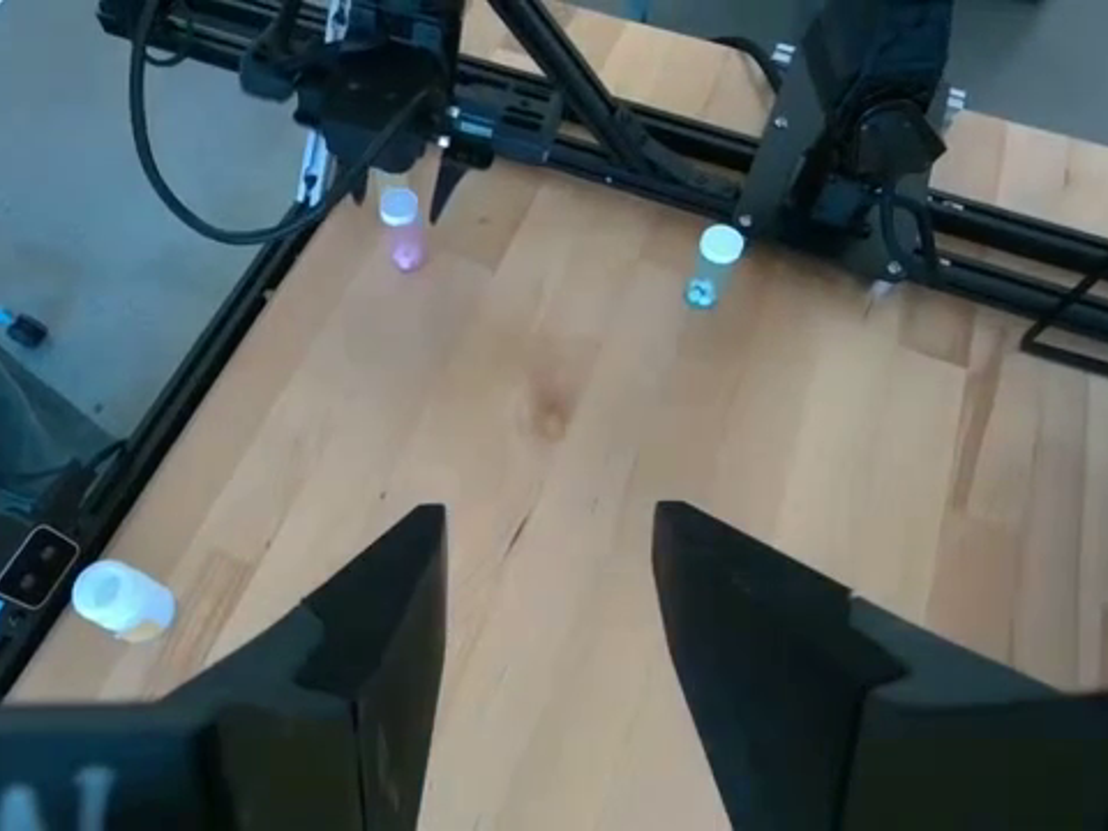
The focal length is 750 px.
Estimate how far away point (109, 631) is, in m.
0.446
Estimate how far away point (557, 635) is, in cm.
43.6
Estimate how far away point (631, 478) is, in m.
0.478
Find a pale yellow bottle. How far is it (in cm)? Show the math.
Location: (125, 603)
Opposite edges: (106, 629), (142, 570)
Size in pixels = sqrt((142 - 106)^2 + (629 - 570)^2) = 69 px
True size ≈ 3.5 cm
Depth = focal length * true size / size in pixels = 750 * 3.5 / 69 = 38.0 cm
